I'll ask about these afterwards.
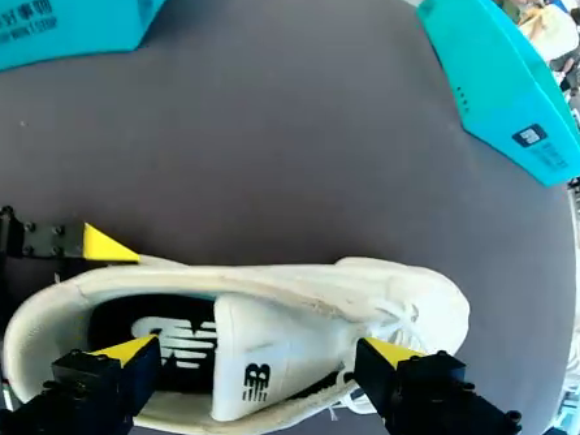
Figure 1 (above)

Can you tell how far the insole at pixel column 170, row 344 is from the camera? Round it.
13 cm
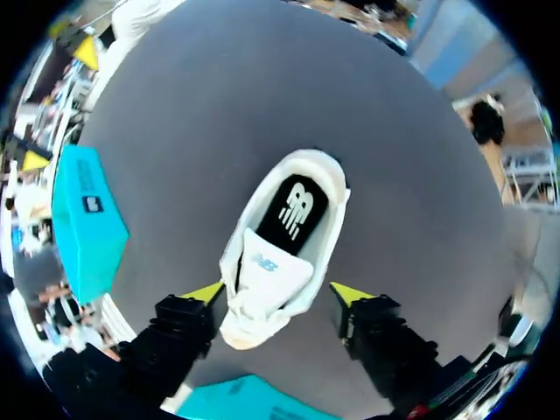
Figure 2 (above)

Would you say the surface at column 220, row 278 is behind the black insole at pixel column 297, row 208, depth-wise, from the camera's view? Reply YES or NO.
YES
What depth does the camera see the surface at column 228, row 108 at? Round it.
25 cm
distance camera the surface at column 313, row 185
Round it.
20 cm
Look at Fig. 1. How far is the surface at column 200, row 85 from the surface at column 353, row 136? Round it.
15 cm
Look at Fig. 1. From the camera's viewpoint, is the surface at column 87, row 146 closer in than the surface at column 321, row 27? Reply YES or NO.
YES
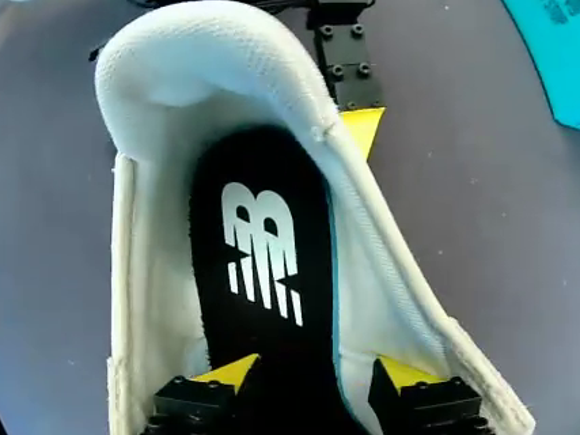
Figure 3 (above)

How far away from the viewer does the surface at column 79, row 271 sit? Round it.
15 cm
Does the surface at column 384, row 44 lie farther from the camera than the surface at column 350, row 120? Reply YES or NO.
YES
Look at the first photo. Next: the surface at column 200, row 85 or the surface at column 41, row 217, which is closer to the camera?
the surface at column 41, row 217
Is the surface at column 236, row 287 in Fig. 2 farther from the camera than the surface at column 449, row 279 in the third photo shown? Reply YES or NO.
YES
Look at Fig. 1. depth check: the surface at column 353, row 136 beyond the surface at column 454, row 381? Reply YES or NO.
YES
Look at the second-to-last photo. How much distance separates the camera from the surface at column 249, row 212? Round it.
17 cm
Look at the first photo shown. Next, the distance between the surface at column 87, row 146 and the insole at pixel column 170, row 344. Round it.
17 cm
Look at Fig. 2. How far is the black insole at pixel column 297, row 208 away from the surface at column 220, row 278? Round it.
17 cm
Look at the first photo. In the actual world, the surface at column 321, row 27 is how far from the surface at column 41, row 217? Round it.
36 cm
